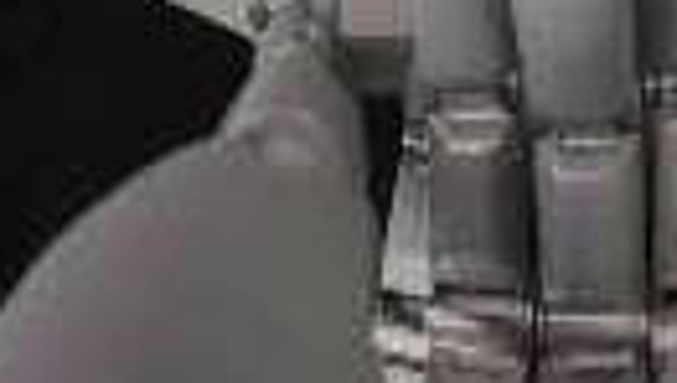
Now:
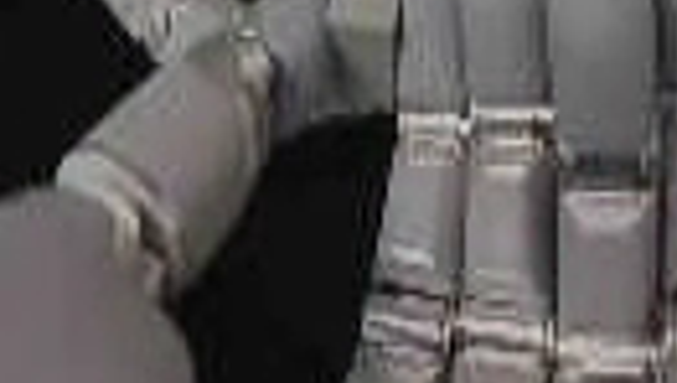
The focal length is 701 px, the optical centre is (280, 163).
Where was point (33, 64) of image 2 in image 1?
[104, 89]
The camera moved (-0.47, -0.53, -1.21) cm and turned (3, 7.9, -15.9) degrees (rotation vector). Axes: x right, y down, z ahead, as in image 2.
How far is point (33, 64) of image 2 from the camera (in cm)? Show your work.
In image 1: (104, 89)
Lens distortion: too large to triangulate
Estimated depth ≈ 86.1 cm
